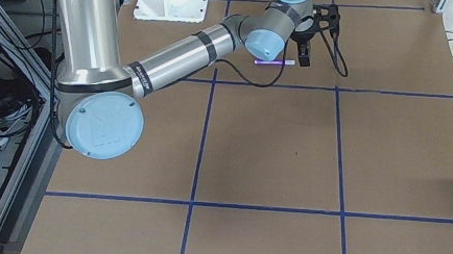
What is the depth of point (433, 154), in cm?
110.5
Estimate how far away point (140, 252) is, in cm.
95.3
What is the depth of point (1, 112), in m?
1.982
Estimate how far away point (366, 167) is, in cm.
108.4
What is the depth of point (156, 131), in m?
1.148
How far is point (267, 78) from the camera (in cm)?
126.2
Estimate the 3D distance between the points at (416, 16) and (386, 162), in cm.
64.0
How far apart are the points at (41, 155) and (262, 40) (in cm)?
173.0
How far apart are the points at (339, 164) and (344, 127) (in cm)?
12.5
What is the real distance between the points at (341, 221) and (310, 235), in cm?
9.1
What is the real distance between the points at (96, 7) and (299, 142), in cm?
69.9
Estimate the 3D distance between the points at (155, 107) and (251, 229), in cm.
48.1
